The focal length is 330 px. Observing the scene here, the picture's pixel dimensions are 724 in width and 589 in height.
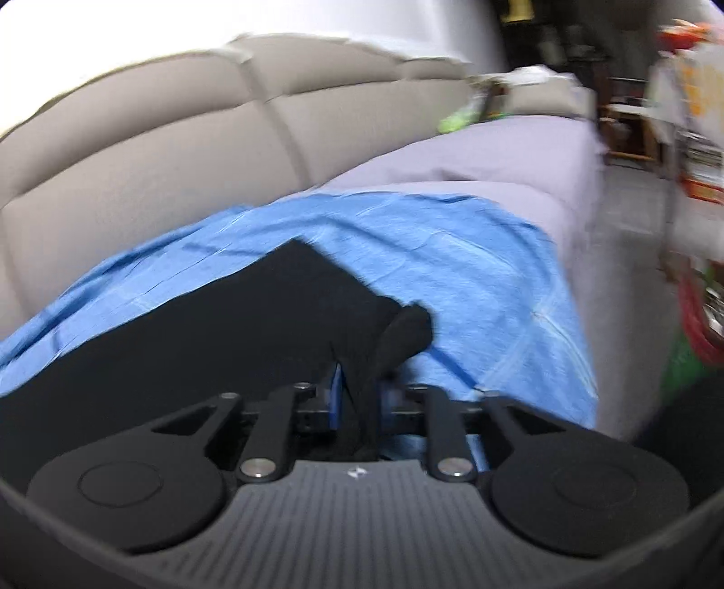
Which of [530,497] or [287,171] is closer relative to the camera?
[530,497]

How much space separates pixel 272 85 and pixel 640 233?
1.31 meters

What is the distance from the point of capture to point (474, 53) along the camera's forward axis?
1821 millimetres

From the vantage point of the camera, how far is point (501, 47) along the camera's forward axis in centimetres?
221.0

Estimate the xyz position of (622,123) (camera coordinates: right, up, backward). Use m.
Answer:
(1.780, 1.119, -1.547)

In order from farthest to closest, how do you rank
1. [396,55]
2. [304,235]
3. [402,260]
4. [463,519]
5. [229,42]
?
[396,55] → [229,42] → [304,235] → [402,260] → [463,519]

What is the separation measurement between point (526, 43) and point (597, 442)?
3569mm

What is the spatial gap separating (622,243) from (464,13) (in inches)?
81.31

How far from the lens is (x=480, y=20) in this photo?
1.96 metres

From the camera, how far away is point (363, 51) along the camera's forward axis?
0.91 meters

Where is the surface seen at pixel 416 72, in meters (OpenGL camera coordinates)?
(0.225, 0.821, -1.094)

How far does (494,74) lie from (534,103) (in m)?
0.49

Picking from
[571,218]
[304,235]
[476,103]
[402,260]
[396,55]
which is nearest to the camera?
[402,260]

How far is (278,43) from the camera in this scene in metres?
0.72

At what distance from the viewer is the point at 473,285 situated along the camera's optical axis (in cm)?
21.0

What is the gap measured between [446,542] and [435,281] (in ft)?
0.62

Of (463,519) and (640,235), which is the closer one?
(463,519)

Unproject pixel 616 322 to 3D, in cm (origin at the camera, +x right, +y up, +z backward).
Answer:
(60.4, -7.3, -62.7)

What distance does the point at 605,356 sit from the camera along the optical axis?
0.56m

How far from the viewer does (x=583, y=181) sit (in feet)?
1.80

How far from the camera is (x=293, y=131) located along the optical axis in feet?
2.39

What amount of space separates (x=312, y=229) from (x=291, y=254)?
0.06 metres
